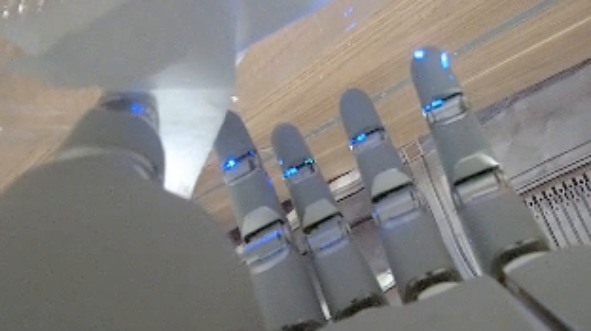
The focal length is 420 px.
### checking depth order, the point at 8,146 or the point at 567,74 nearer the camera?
point at 8,146

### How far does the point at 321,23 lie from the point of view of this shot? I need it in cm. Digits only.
25.0

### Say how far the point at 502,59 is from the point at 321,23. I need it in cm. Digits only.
25.9

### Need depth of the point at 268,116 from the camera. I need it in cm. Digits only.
35.4

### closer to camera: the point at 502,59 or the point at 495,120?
point at 502,59

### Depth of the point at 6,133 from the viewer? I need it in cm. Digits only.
24.3

